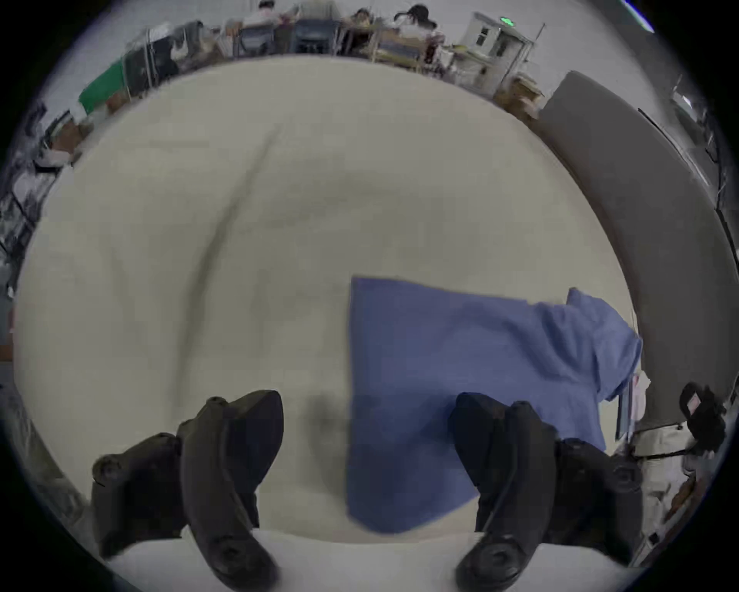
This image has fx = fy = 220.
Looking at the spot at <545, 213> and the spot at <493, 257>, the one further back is the spot at <545, 213>.
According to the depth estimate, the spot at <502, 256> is 21.8 cm from the camera.
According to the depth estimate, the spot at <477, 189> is 25.7 cm from the camera.
